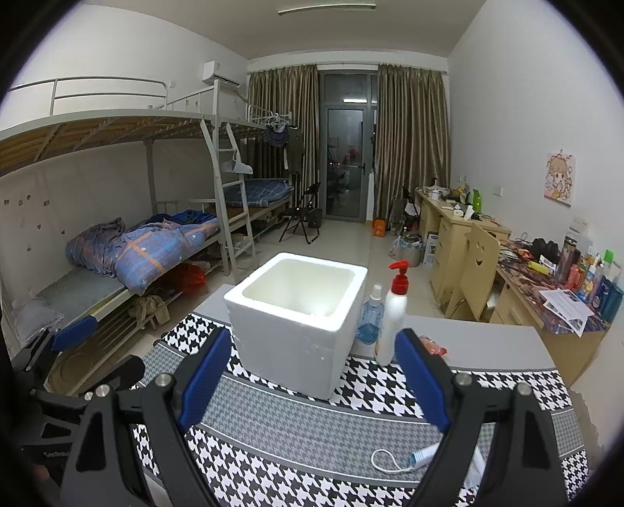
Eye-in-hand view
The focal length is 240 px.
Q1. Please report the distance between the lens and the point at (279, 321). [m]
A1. 0.30m

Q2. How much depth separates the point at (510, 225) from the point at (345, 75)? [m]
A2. 1.56m

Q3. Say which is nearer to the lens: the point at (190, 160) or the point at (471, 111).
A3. the point at (471, 111)

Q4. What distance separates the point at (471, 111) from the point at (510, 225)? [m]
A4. 1.64m

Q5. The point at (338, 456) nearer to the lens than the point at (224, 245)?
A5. yep

